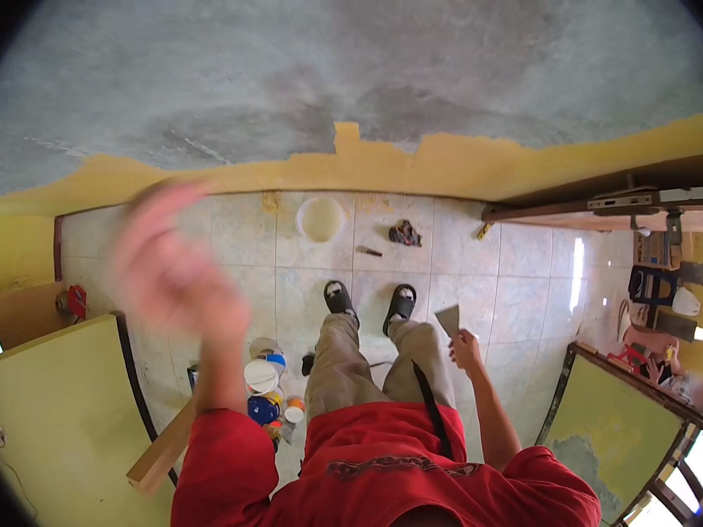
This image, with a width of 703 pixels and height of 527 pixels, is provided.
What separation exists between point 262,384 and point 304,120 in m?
1.22

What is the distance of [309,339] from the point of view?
1418 mm

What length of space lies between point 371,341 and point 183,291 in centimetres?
116.5

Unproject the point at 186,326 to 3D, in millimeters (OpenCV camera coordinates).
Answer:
(-1041, 394, 1438)

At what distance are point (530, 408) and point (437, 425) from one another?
166.3 cm

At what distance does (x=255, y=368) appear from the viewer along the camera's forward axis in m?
1.24

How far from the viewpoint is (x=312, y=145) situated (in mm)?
621

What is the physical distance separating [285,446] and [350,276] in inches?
43.89

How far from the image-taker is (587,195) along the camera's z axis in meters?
0.54

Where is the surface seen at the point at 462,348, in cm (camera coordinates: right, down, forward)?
(26.7, 20.7, 59.5)

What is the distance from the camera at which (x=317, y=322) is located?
54.80 inches

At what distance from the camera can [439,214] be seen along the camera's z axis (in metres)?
1.33

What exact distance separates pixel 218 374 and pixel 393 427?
368mm

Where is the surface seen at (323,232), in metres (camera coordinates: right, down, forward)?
(-0.127, -0.136, 1.196)

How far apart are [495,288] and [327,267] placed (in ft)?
3.07

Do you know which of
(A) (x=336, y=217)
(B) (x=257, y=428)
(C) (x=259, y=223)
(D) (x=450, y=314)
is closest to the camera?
(B) (x=257, y=428)

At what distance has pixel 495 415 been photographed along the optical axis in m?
0.43

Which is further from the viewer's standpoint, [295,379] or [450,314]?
[295,379]

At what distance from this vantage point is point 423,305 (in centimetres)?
136.4

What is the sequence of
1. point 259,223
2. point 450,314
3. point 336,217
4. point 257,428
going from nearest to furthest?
point 257,428 < point 450,314 < point 336,217 < point 259,223

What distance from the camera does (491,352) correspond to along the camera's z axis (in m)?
1.36

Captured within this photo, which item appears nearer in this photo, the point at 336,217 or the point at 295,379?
the point at 336,217

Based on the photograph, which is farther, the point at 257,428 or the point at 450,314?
the point at 450,314
